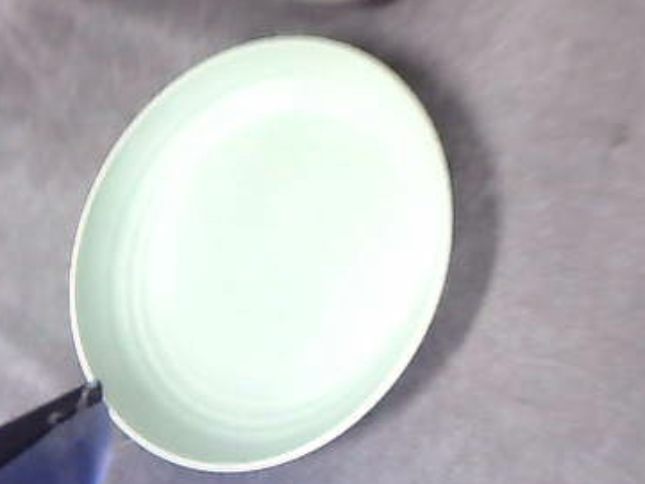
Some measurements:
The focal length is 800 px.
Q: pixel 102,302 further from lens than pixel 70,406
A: Yes
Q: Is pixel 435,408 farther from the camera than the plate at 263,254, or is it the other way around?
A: The plate at 263,254
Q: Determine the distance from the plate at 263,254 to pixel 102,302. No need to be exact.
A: About 0.09 metres
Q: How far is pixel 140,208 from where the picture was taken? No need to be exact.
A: About 0.42 metres
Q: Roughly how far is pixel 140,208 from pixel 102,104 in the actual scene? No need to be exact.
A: About 0.08 metres
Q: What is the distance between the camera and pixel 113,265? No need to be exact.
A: About 0.42 metres
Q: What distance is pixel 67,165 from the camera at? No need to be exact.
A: About 0.47 metres
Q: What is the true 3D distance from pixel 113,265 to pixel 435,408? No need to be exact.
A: About 0.19 metres
